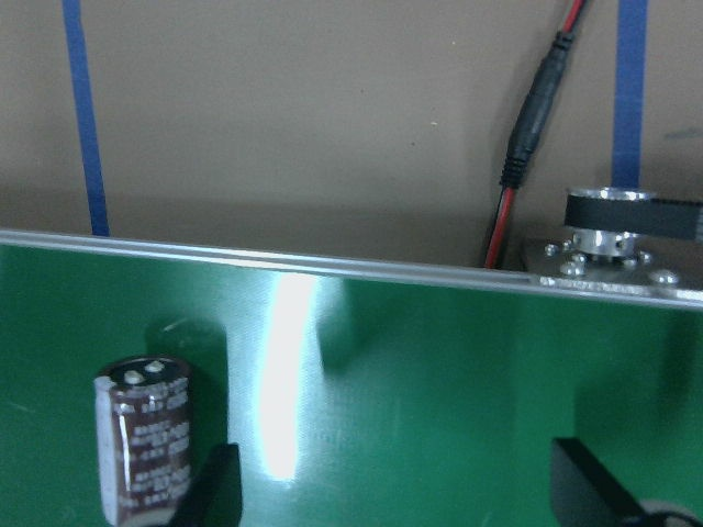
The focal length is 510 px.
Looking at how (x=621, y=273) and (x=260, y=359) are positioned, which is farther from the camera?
(x=260, y=359)

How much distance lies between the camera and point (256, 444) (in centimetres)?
18.6

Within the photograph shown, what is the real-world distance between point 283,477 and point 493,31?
189mm

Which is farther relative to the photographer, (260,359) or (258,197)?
(258,197)

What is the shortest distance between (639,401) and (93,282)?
191 millimetres

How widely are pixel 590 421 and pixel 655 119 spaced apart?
0.386 ft

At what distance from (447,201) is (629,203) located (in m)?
0.076

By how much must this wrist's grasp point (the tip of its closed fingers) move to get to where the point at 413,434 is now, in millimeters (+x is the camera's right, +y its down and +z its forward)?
(8, -1, 12)

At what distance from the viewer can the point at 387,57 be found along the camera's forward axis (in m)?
0.213

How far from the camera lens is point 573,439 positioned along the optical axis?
14.0cm

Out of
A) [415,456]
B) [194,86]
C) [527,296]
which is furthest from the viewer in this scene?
[194,86]

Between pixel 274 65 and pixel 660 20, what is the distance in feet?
0.506

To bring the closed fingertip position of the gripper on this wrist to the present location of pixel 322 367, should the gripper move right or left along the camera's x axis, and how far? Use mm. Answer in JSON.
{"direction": "left", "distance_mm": 23}

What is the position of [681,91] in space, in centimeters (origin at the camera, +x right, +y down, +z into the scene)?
(12.1, -6.3, 18.9)

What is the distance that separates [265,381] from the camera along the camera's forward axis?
0.180m

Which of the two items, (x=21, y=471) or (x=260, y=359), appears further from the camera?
(x=21, y=471)

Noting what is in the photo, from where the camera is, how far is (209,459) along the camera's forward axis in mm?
134

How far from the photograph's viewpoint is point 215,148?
0.780ft

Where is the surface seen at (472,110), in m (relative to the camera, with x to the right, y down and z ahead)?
(0.047, -0.062, 0.208)

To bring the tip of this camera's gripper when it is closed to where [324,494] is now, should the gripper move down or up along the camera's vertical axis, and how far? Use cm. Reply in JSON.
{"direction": "down", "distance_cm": 2.5}

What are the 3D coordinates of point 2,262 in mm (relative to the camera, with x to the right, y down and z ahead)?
(-140, 1, 199)

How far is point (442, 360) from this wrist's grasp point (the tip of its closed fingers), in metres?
0.032

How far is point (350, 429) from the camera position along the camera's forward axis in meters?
0.176

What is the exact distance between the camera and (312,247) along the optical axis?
23.5 cm

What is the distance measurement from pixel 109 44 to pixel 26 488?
0.205 meters

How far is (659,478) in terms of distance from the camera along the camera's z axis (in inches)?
6.06

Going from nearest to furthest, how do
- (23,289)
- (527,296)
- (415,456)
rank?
(527,296) → (415,456) → (23,289)
